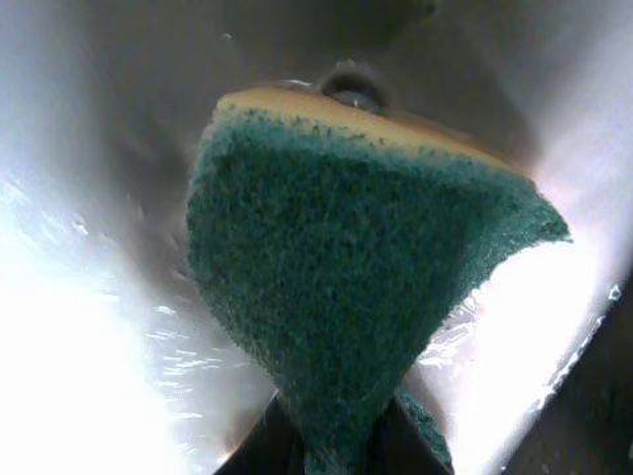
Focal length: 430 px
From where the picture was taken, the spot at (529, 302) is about 10.0 cm away.
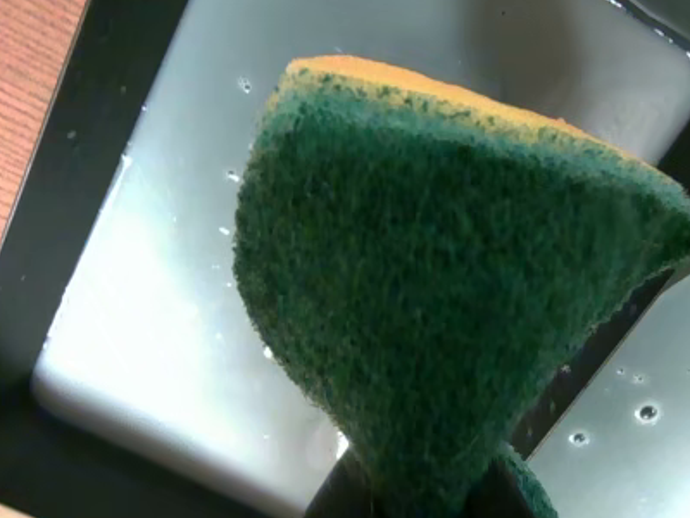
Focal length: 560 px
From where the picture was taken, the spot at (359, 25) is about 18.9 cm away.
